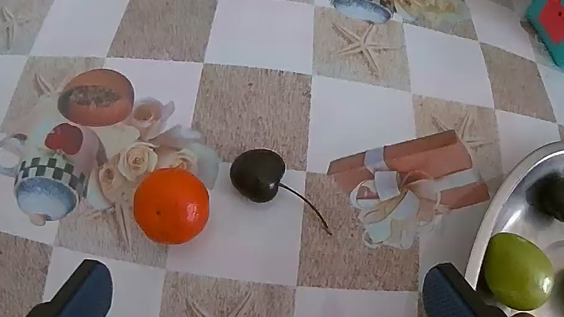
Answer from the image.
So the gripper opens to 1 centimetre. Is the tangerine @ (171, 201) narrow enough for it? Reply YES or NO.
Answer:
NO
Toward which side of the image, left or right, must the tangerine move to be horizontally centred?
Answer:
Right
